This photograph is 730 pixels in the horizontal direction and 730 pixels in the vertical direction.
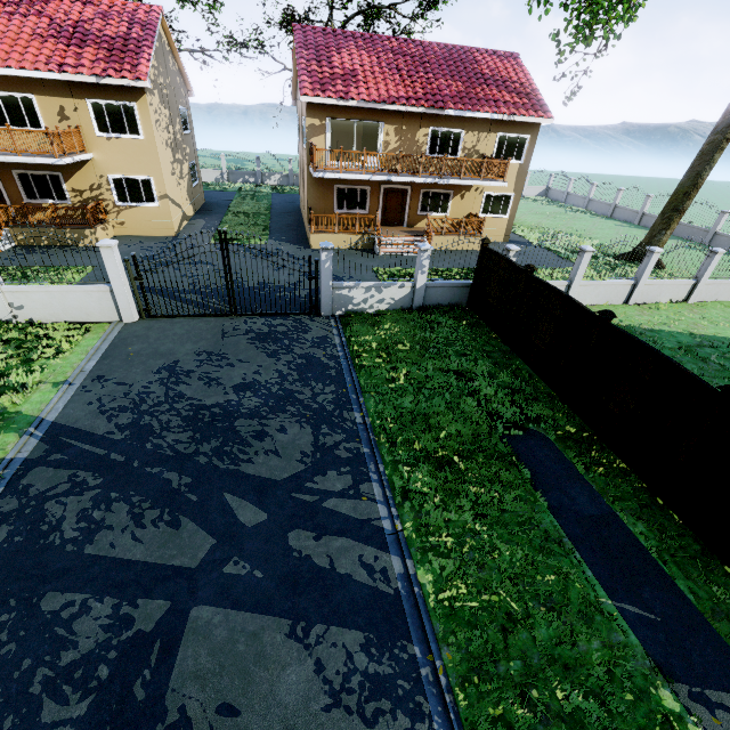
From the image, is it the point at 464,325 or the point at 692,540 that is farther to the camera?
the point at 464,325

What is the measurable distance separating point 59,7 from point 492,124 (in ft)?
70.7

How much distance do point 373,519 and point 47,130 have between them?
751 inches

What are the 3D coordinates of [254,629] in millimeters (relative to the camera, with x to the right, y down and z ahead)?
(-1502, 3603, 4980)

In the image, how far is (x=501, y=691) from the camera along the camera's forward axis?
4590 mm

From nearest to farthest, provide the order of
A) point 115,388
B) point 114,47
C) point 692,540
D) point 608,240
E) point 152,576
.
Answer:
point 152,576 → point 692,540 → point 115,388 → point 114,47 → point 608,240

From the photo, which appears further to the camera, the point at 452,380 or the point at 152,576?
the point at 452,380

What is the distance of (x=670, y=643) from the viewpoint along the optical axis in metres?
5.06

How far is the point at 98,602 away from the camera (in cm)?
511

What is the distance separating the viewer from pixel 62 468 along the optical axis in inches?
273

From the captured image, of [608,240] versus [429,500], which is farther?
[608,240]

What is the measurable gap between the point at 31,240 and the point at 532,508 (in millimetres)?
22971

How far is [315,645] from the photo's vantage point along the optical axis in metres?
4.88

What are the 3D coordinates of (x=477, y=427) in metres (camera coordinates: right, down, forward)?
(2.59, 1.43, 8.41)

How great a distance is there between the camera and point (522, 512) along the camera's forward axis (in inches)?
262

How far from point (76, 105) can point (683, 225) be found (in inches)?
1528

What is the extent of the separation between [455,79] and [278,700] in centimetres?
2550

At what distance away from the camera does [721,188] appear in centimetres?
6875

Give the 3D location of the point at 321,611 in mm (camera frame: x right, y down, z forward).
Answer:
(-627, 3526, 5211)

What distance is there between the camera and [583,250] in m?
13.8

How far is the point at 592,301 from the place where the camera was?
15.2 meters

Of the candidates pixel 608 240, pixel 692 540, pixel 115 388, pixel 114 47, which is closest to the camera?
pixel 692 540

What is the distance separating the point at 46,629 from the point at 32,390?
6124 millimetres
